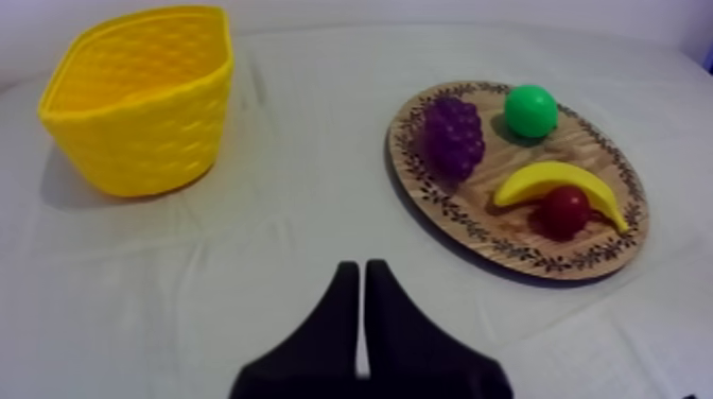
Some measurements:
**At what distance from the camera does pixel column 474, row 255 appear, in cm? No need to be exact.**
About 36 cm.

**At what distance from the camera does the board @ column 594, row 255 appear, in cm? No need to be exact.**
About 35 cm.

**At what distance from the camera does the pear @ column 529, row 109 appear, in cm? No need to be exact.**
About 45 cm.

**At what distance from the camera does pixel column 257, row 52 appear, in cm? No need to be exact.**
About 60 cm.

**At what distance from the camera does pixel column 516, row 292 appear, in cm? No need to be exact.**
About 33 cm.

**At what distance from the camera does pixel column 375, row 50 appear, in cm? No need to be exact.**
About 63 cm.

